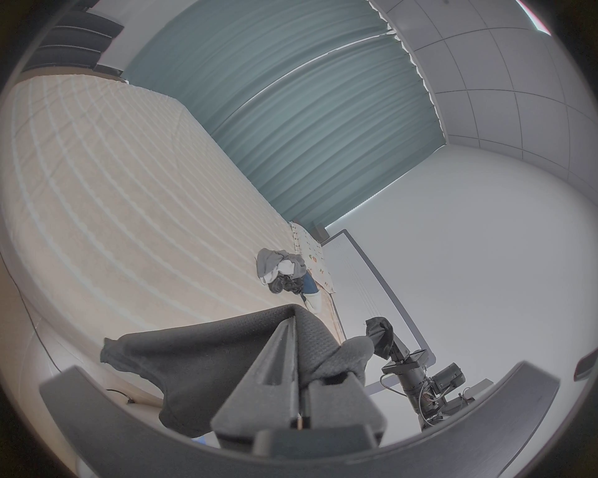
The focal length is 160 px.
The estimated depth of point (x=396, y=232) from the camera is 133.5 centimetres.
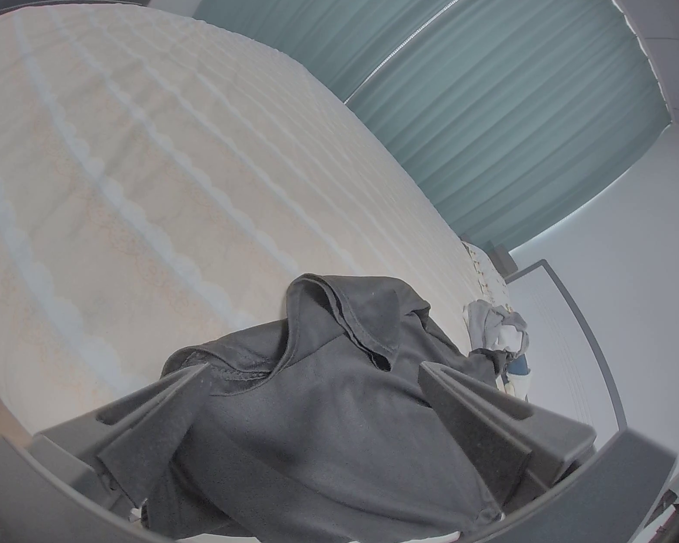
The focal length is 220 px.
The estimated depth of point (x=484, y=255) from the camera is 129.9 centimetres.
